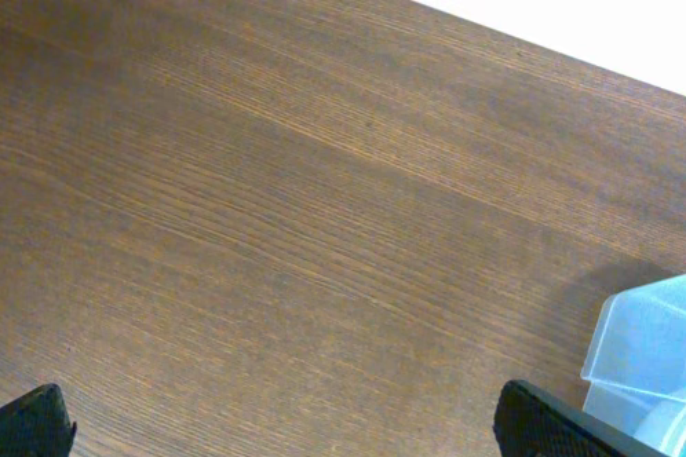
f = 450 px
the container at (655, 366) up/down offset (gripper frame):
down: 13.6 centimetres
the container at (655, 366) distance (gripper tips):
33.3 centimetres
